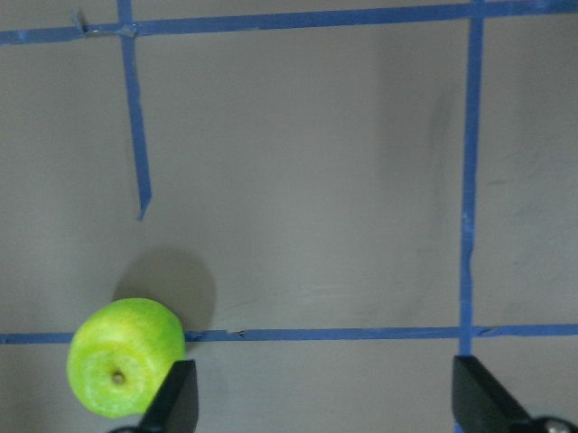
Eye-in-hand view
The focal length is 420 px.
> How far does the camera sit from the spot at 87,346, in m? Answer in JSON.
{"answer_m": 0.284}
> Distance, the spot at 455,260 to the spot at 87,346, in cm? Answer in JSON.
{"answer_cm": 26.9}
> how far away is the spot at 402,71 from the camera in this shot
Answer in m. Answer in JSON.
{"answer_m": 0.289}
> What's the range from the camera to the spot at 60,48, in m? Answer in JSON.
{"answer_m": 0.298}
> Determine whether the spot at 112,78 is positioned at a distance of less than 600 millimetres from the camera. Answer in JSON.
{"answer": true}
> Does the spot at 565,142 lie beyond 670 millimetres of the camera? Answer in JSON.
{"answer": false}
